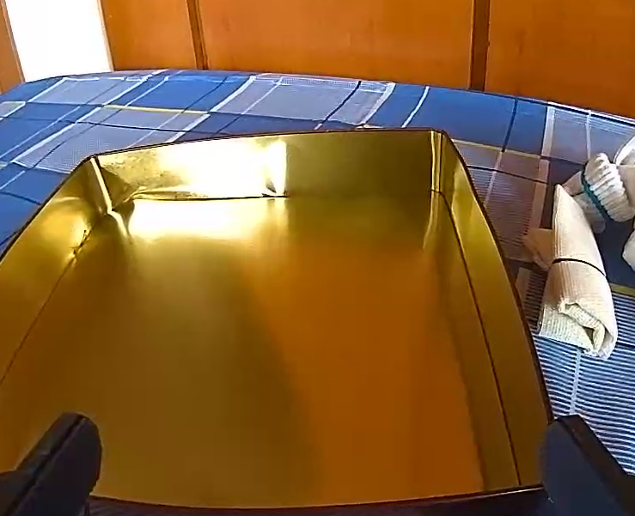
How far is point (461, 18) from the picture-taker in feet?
1.711

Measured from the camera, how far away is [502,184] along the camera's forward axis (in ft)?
1.256

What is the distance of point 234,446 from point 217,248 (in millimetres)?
153

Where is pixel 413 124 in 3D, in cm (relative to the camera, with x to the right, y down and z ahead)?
(9.0, -12.6, 47.9)

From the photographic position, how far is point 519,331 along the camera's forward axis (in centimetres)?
20.2

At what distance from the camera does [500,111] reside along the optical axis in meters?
0.490

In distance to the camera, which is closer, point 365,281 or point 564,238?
point 564,238

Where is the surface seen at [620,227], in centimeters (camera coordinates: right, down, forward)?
(21.5, -2.2, 33.0)

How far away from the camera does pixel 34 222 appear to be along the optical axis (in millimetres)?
308

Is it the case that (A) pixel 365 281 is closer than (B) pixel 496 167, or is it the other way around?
(A) pixel 365 281

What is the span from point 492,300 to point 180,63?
0.638m

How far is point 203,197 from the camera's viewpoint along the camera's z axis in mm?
397

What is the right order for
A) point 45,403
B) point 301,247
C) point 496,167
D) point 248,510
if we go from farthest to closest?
point 496,167 > point 301,247 > point 45,403 > point 248,510

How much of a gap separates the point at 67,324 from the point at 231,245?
0.119 metres

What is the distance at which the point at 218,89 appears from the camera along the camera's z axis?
60.1cm

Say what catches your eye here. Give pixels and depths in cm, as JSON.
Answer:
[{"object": "gold tin", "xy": [238, 512], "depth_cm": 14.9}]

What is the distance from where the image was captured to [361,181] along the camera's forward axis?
381mm

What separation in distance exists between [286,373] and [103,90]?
1.843 ft
